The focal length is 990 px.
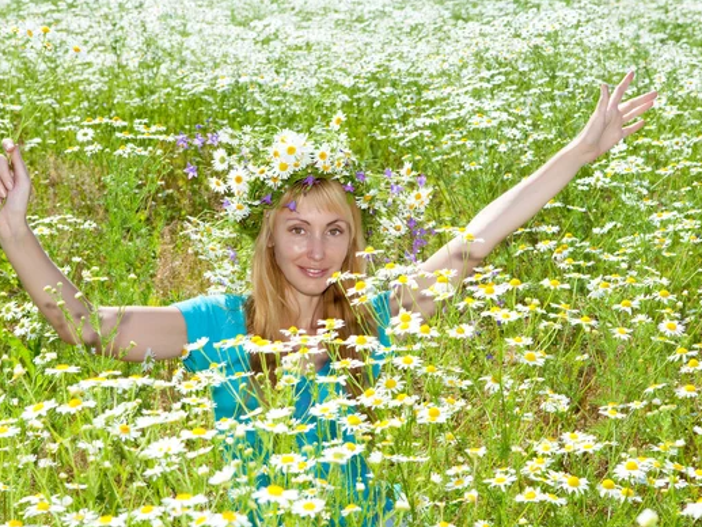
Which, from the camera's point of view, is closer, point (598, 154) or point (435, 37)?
point (598, 154)

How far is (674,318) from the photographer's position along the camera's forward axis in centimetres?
396

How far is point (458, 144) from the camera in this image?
6.20 metres

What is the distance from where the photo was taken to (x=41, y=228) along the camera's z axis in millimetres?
4613

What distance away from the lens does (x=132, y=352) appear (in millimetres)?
3127

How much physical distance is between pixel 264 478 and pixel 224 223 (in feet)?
4.40

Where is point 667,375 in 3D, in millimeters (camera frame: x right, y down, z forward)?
(1177, 417, 3692)

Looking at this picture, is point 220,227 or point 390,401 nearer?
point 390,401

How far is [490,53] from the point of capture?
788 centimetres

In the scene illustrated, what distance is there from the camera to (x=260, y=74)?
815 cm

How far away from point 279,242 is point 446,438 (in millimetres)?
1021

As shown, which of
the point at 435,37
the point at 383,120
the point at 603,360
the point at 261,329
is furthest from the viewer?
the point at 435,37

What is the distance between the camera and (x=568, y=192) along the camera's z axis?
5.43 meters

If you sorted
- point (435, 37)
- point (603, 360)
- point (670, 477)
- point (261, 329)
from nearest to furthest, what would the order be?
point (670, 477) < point (261, 329) < point (603, 360) < point (435, 37)

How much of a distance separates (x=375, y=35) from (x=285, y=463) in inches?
365

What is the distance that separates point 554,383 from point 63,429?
1732 millimetres

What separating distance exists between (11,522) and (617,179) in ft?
12.8

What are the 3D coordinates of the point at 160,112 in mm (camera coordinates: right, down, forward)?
(-1446, -1152, 7578)

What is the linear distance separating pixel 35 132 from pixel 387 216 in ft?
14.4

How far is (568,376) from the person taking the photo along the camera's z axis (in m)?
4.15

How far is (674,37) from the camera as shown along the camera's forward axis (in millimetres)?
11626

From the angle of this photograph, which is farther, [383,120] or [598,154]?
[383,120]

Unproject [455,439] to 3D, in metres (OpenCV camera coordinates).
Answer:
(0.28, 0.47, 2.64)
